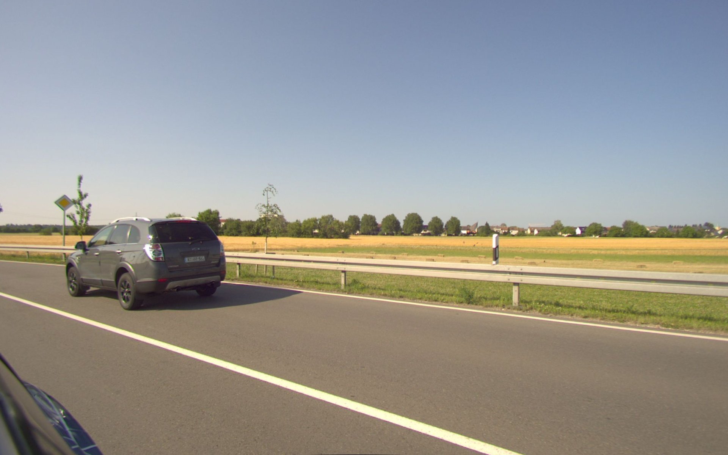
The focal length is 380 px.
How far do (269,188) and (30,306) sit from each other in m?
8.52

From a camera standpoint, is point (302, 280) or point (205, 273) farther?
point (302, 280)

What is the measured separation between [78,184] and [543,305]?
89.4ft

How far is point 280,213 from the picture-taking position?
15077mm

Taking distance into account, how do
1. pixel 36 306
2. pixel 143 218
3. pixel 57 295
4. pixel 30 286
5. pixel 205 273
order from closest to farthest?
pixel 205 273 → pixel 143 218 → pixel 36 306 → pixel 57 295 → pixel 30 286

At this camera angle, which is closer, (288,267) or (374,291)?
(288,267)

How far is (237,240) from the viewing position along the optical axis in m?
6.79

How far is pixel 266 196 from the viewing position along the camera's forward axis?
1495 centimetres

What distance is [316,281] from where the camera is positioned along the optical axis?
424 inches

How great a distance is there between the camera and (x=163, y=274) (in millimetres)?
6171

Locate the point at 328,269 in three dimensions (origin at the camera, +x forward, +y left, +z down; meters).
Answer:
(9.34, 0.73, 1.04)

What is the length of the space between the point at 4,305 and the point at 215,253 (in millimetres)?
5398

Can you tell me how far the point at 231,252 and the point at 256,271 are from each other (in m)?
0.61

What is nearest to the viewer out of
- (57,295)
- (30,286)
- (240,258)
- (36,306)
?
(240,258)

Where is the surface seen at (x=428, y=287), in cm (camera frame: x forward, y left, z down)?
(2530, -469, 399)

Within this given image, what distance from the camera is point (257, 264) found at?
714cm

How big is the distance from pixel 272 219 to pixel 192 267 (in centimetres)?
931

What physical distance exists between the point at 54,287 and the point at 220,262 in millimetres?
7060

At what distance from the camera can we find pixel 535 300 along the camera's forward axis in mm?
21284

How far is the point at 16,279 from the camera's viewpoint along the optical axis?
1239 cm

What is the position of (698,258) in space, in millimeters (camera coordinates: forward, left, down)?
(54944, -49362, 4571)

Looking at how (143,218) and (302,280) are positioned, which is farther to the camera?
(302,280)

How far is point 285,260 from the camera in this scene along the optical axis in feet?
33.4
